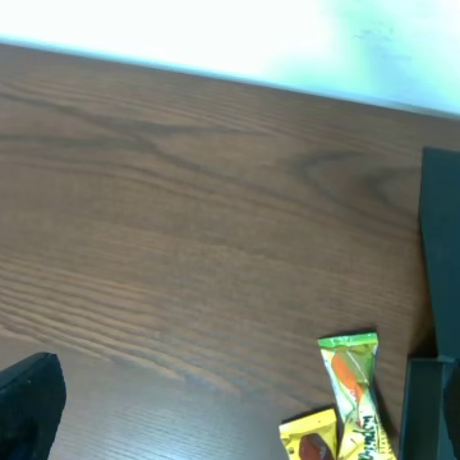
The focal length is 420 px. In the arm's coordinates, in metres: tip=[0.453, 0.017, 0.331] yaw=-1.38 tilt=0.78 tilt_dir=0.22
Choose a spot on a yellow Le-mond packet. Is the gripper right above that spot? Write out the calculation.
Yellow Le-mond packet: pixel (308, 432)
Spot straight below the gripper: (258, 371)
Offset right in the image ≈ 0.048 m
Offset up in the image ≈ -0.054 m
Image right, in the arm's axes = (cos(yaw), sin(yaw)) = (cos(-1.38), sin(-1.38)) = (0.190, -0.982)
Image up, in the arm's axes = (-sin(yaw), cos(yaw)) = (0.982, 0.190)
Move = offset right * image right + offset up * image up = 0.048 * (0.190, -0.982) + (-0.054) * (0.982, 0.190) = (-0.044, -0.057) m
Goal = tip + move = (0.453, 0.017) + (-0.044, -0.057) = (0.409, -0.040) m
Distance to move = sqrt((-0.044)^2 + (-0.057)^2) = 0.072 m
Lined up (within 0.02 m)? 0.072 >= 0.02, so no
